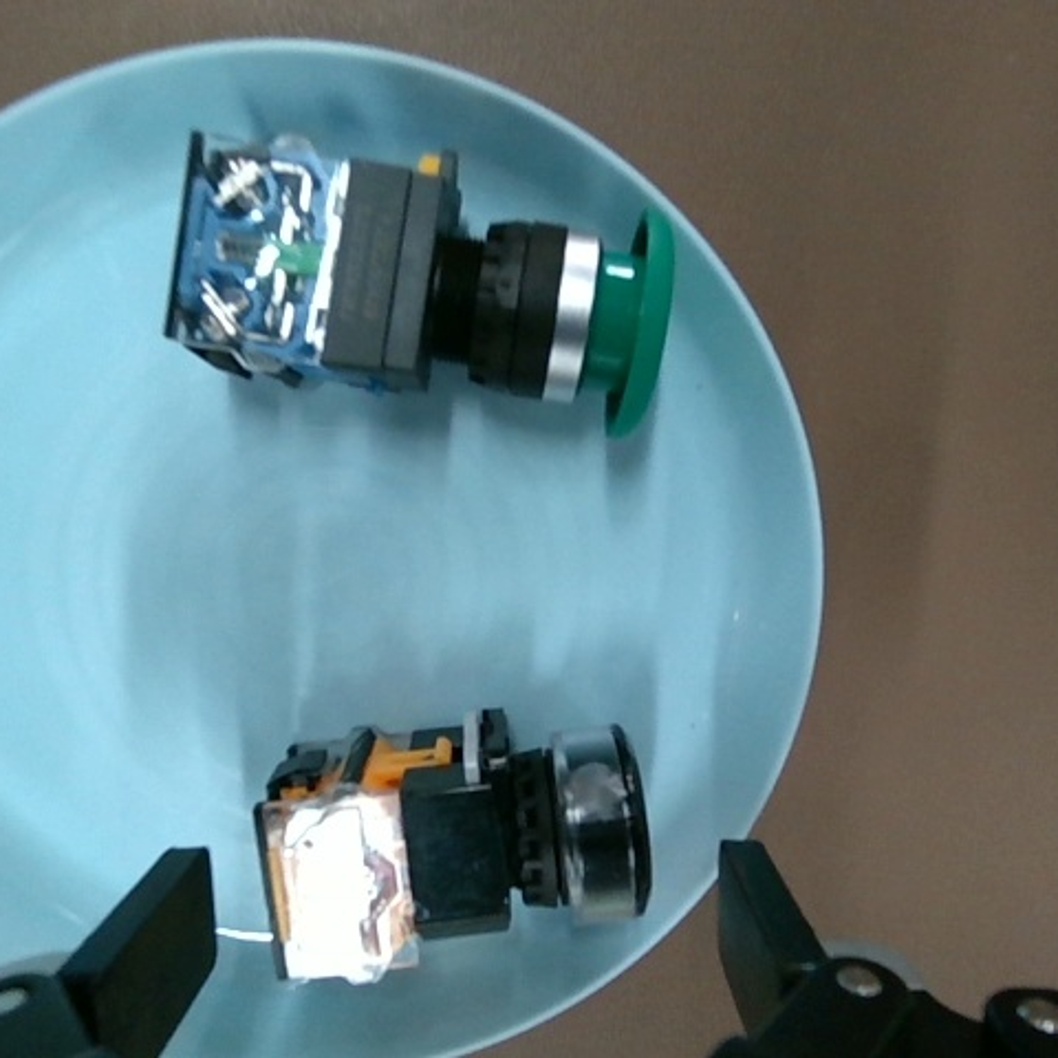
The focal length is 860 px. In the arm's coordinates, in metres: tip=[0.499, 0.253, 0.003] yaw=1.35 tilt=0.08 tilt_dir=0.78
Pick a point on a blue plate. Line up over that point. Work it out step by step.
Blue plate: pixel (12, 660)
Going straight down, the gripper lands at: (471, 861)
Error right in the picture: about -0.087 m
Error up in the picture: about 0.040 m
Picture right, in the arm's axes = (cos(yaw), sin(yaw)) = (cos(1.35), sin(1.35)) = (0.219, 0.976)
Picture up, in the arm's axes = (-sin(yaw), cos(yaw)) = (-0.976, 0.219)
Move = error right * picture right + error up * picture up = -0.087 * (0.219, 0.976) + 0.040 * (-0.976, 0.219) = (-0.058, -0.076) m
Target = tip + move = (0.499, 0.253) + (-0.058, -0.076) = (0.441, 0.177) m
Length of the move = sqrt((-0.058)^2 + (-0.076)^2) = 0.096 m
Lined up already (within 0.02 m)? 0.096 >= 0.02, so no
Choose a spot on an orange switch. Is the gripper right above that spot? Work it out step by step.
Orange switch: pixel (452, 849)
Going straight down, the gripper lands at: (471, 861)
Error right in the picture: about -0.002 m
Error up in the picture: about 0.011 m
Picture right, in the arm's axes = (cos(yaw), sin(yaw)) = (cos(1.35), sin(1.35)) = (0.219, 0.976)
Picture up, in the arm's axes = (-sin(yaw), cos(yaw)) = (-0.976, 0.219)
Move = error right * picture right + error up * picture up = -0.002 * (0.219, 0.976) + 0.011 * (-0.976, 0.219) = (-0.011, 0.000) m
Target = tip + move = (0.499, 0.253) + (-0.011, 0.000) = (0.488, 0.253) m
Length of the move = sqrt((-0.011)^2 + 0.000^2) = 0.011 m
Lined up (within 0.02 m)? 0.011 < 0.02, so yes
